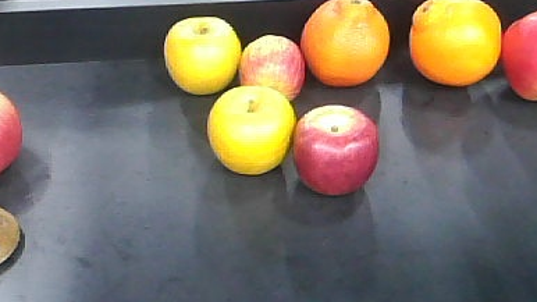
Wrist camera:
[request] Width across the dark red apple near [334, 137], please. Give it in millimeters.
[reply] About 72 mm, judging by the image.
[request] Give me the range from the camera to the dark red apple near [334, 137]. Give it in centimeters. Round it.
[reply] Roughly 59 cm.
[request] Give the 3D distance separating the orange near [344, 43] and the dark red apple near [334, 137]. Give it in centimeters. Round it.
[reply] They're about 14 cm apart.
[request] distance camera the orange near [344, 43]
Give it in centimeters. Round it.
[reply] The orange near [344, 43] sits about 69 cm away.
